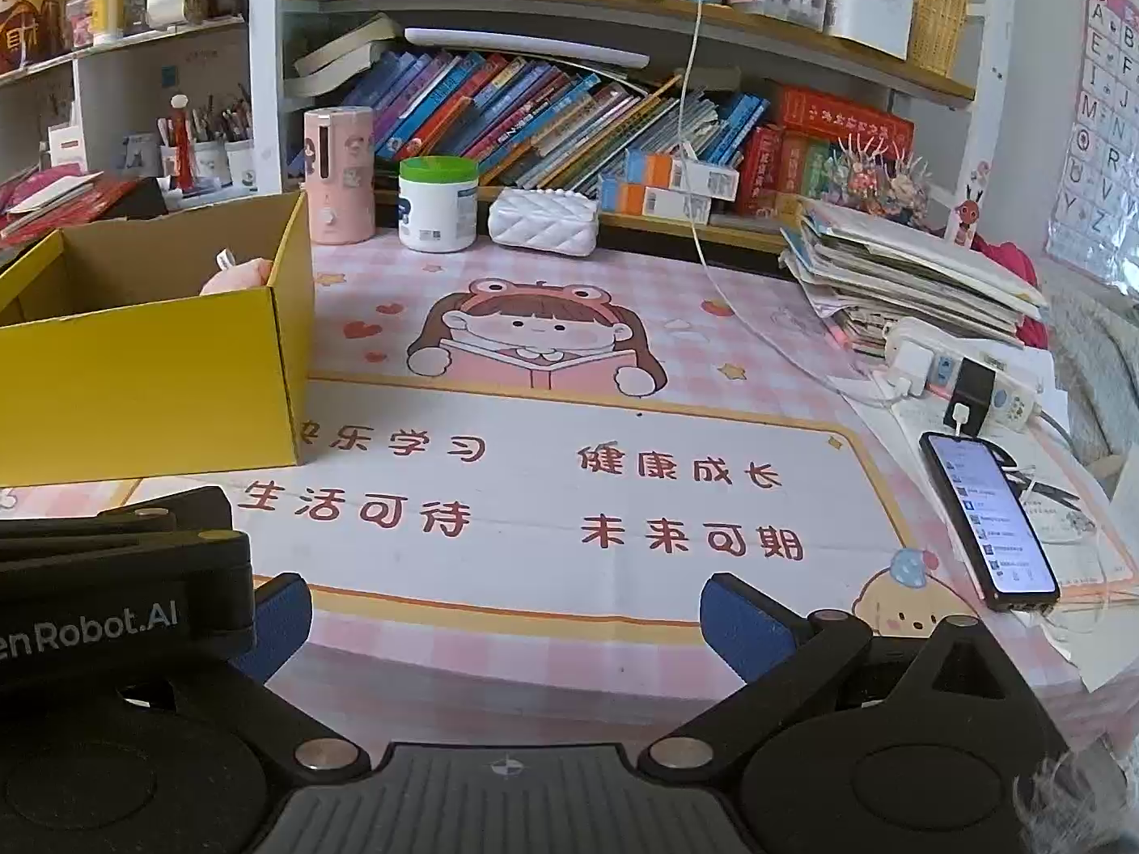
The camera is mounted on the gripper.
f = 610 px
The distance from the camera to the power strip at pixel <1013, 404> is 41.6 centimeters.
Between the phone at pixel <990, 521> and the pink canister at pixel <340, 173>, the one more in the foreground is the phone.
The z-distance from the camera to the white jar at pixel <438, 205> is 63.5 centimeters.
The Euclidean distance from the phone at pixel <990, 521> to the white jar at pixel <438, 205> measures 60.8 centimeters.
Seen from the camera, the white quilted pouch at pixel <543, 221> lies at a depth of 65.5 centimeters.
